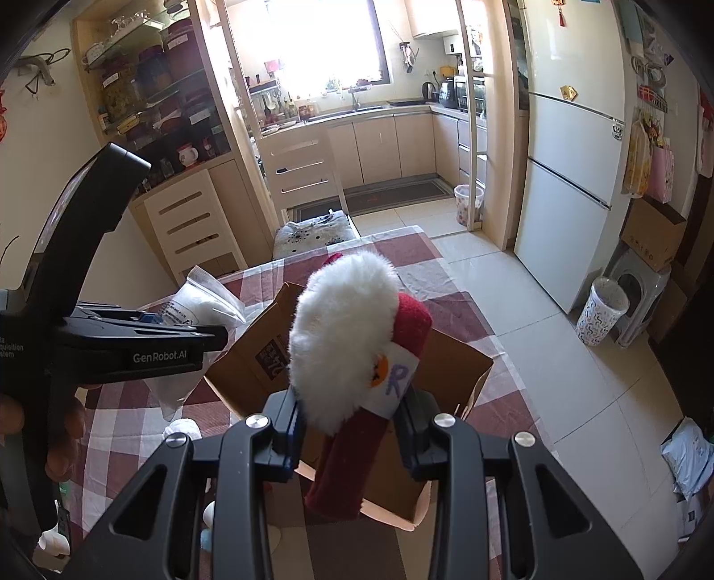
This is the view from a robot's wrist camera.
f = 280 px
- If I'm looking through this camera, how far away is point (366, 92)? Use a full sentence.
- The distance between the lens and point (366, 92) is 220.6 centimetres.
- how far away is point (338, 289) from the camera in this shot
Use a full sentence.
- Measured from the camera, point (338, 289) is 9.2 centimetres away.
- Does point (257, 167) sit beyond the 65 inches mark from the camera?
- no
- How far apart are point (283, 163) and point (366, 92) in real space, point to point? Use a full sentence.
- A straight line from point (283, 163) to point (366, 92) would be 179.2 centimetres long.
